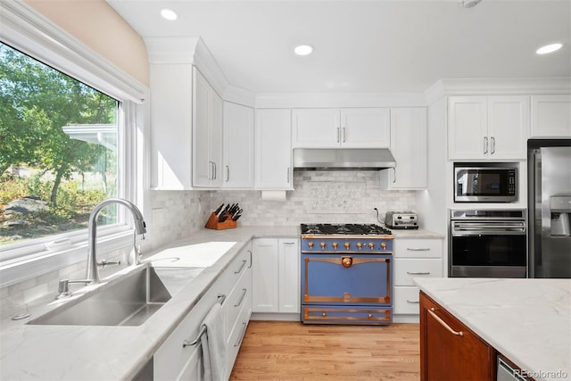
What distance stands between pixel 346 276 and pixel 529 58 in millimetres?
2474

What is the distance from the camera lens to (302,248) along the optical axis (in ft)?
8.91

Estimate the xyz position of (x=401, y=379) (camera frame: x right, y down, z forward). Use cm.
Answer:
(86, 140, 195)

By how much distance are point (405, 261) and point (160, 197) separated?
8.00 feet

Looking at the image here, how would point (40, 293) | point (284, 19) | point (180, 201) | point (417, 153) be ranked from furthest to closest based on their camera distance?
point (417, 153), point (180, 201), point (284, 19), point (40, 293)

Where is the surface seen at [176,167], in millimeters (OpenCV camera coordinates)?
(-834, -177, 2006)

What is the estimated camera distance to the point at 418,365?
2109mm

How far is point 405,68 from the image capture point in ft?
7.72

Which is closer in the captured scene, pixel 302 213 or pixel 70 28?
pixel 70 28

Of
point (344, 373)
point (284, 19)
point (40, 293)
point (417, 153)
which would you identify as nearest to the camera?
point (40, 293)

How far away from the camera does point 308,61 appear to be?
221cm

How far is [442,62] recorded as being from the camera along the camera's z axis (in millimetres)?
2262

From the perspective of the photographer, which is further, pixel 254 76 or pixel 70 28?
pixel 254 76

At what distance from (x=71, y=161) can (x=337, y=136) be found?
2.40 meters

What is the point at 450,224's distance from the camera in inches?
104

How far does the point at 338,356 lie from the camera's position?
2.20 metres

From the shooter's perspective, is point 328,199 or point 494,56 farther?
point 328,199

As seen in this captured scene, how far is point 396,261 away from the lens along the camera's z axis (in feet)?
8.93

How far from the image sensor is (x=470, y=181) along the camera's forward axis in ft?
8.55

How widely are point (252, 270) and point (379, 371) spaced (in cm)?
141

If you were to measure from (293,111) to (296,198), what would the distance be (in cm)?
106

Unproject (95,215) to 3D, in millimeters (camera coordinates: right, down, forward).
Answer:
(-909, 119, 1254)

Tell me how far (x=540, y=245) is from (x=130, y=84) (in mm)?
3761
